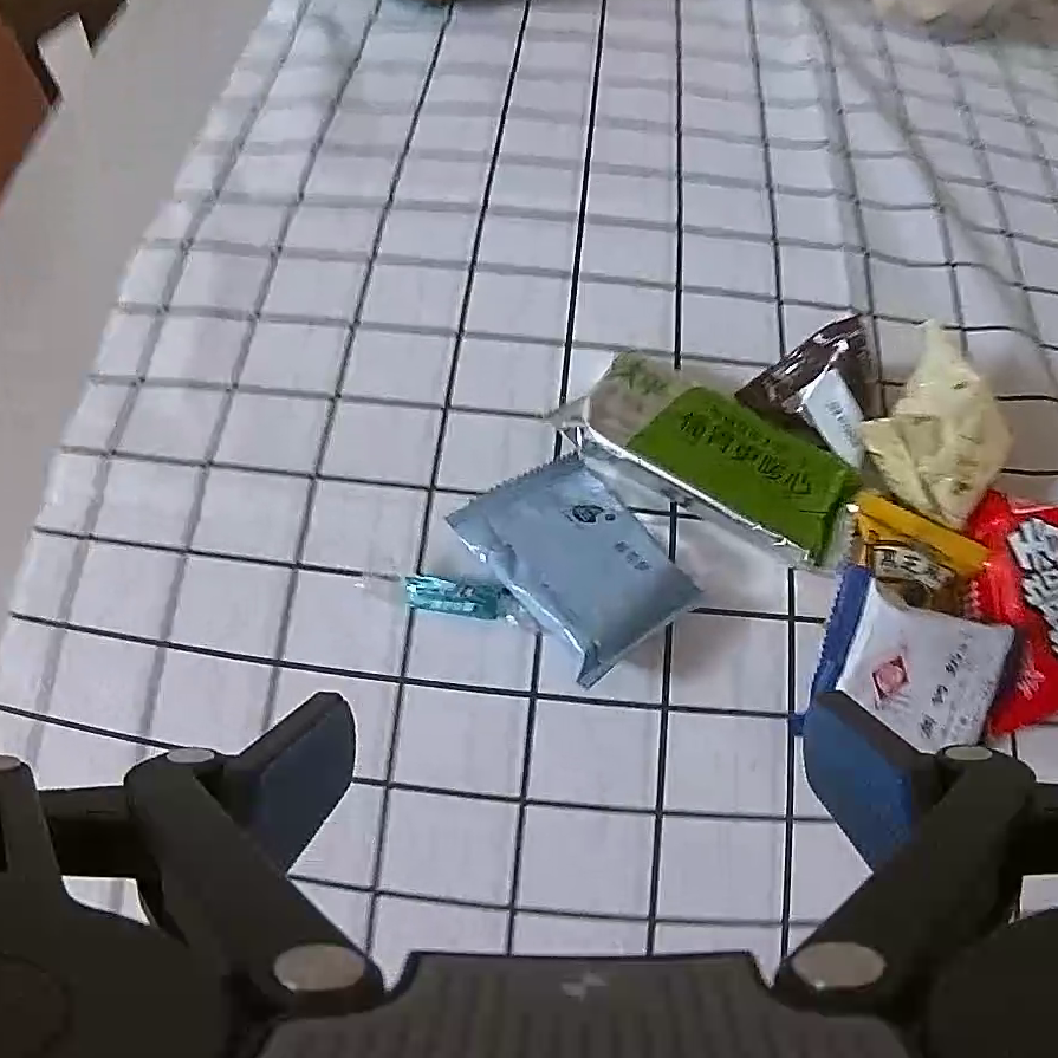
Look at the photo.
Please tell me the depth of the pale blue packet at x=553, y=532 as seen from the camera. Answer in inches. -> 12.5
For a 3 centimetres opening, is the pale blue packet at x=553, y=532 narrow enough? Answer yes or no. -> No.
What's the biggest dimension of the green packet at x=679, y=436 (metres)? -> 0.110
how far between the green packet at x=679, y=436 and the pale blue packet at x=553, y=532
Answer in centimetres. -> 6.1
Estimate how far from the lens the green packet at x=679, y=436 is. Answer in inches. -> 13.2
